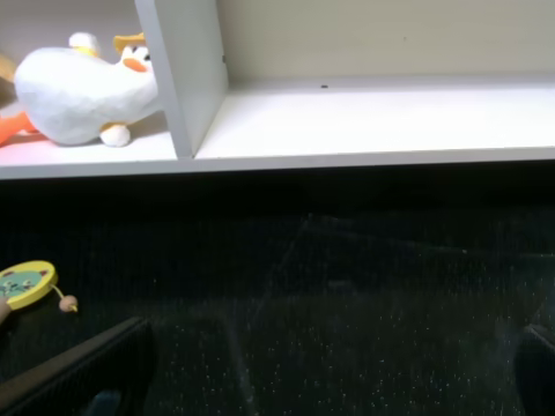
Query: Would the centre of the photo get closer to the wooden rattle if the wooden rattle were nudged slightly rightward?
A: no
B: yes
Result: B
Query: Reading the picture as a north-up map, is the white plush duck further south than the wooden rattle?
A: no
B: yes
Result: A
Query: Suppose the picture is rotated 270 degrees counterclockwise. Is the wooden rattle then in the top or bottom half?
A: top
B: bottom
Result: A
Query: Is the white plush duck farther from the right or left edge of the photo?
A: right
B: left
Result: A
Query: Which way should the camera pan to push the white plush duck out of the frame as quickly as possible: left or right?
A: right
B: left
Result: A
